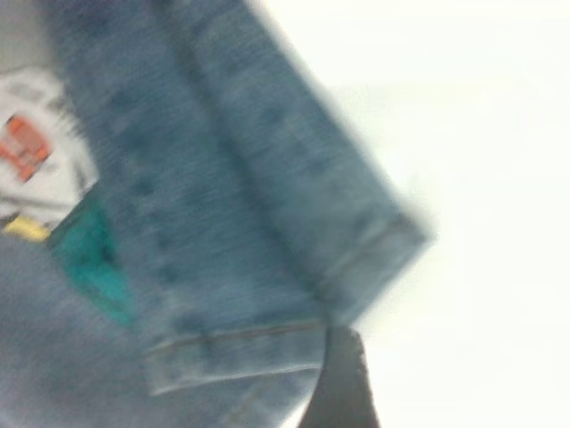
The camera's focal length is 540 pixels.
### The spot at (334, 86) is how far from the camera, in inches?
roughly 10.0 inches

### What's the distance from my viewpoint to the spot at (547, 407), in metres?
roughly 0.265 metres

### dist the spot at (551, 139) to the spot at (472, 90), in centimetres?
roughly 4.3 centimetres

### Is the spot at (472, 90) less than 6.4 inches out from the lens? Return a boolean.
false

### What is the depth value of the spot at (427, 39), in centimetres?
roughly 25.2 centimetres

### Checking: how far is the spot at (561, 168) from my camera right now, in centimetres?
roughly 25.4 centimetres

